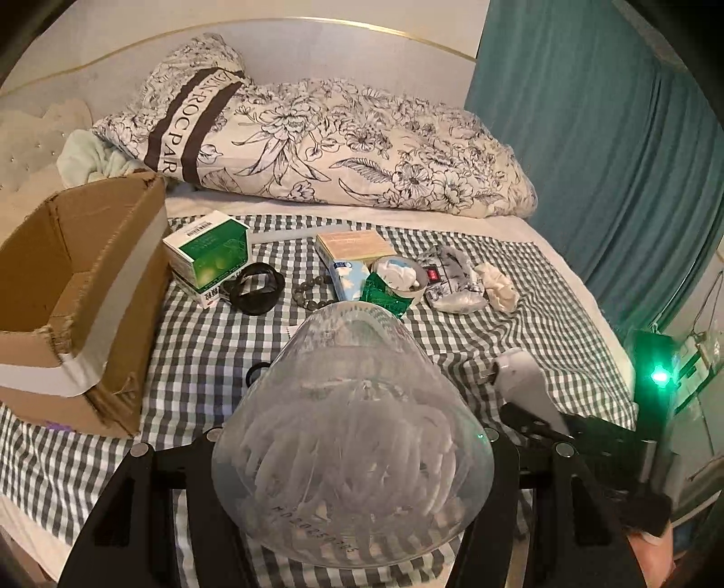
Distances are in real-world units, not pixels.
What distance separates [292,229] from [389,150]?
29.2cm

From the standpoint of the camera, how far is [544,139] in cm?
109.0

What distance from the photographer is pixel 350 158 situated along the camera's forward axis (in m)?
0.50

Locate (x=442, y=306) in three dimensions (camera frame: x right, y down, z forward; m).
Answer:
(0.127, -0.005, 0.375)

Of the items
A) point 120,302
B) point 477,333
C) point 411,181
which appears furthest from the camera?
point 411,181

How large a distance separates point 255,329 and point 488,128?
58.37 inches

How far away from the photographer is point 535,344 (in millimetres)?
357

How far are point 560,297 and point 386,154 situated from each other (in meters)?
0.48

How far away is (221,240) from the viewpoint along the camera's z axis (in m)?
0.29

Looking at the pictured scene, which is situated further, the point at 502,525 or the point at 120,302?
the point at 120,302

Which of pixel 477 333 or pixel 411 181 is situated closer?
pixel 477 333

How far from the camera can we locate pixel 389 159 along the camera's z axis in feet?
1.76

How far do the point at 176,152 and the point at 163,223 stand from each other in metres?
0.25

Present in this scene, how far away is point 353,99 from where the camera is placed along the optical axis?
2.000ft

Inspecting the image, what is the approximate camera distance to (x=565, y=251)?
1661 mm

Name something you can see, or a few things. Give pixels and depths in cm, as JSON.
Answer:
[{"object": "checked bedspread", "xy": [204, 326], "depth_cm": 29.4}]

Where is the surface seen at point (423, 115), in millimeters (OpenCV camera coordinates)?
(221, -600, 684)

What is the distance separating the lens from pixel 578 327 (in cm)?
39.8
